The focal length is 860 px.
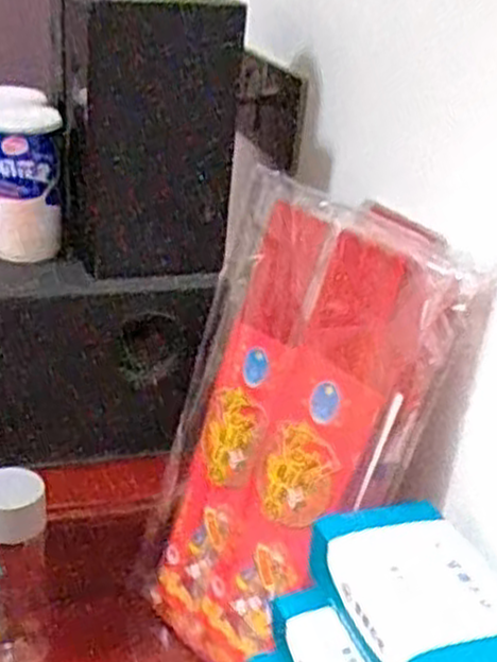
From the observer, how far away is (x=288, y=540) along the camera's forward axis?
673mm

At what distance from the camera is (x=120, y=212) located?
0.76m

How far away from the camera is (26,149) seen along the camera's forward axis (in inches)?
28.73

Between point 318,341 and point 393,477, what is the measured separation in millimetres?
118

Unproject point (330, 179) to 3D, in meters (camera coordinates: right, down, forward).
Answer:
(0.081, -0.150, 0.883)

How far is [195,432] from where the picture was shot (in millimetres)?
763

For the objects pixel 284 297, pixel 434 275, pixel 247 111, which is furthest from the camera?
pixel 247 111

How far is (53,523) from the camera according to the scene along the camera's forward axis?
759 mm

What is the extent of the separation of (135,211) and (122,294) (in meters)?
0.07

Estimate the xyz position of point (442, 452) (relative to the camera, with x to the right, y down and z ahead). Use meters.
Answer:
(0.142, 0.090, 0.637)

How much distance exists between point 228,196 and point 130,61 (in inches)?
5.35

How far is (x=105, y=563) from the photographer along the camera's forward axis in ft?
2.56

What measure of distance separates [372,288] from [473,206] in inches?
14.65

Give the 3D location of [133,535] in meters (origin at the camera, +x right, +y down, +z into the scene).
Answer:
(-0.106, 0.189, 0.775)

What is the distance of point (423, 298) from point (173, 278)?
24.9 cm

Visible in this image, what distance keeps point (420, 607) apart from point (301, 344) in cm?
23.5

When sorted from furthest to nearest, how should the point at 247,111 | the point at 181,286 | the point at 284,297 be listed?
the point at 247,111 > the point at 181,286 > the point at 284,297

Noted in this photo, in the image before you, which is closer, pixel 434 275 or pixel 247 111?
pixel 434 275

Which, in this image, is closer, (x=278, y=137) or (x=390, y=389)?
(x=390, y=389)

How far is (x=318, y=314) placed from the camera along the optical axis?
665mm

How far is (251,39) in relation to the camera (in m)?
0.81

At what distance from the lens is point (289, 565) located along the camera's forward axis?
2.201ft
